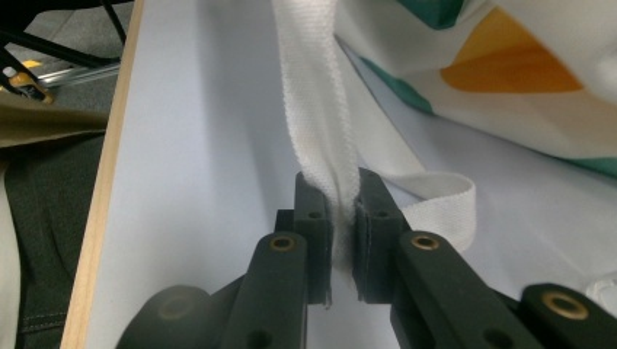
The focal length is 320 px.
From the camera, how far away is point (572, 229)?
13.7cm

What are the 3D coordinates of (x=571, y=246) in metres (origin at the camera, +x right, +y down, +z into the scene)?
(0.112, 0.031, 0.134)

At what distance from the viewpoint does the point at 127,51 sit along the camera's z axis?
245 mm

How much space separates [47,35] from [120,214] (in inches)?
68.15

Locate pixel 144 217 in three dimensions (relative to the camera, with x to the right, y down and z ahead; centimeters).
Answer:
(-8.6, 2.3, 16.6)

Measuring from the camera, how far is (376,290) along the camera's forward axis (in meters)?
0.08

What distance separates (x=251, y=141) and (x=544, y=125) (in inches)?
6.08

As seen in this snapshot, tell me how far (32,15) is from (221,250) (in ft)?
5.00

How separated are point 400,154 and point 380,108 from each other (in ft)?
0.11

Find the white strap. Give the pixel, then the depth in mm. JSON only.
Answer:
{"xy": [313, 87], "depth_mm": 90}

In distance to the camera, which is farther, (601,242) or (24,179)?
(24,179)

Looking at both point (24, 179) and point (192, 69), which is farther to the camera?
point (24, 179)

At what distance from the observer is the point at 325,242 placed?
0.08 metres

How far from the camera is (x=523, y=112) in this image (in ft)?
0.54

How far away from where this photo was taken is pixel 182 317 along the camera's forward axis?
0.05 meters

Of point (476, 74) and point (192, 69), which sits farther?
point (192, 69)

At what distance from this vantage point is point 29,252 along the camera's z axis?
267 mm

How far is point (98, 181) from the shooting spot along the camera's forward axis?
18.5 cm
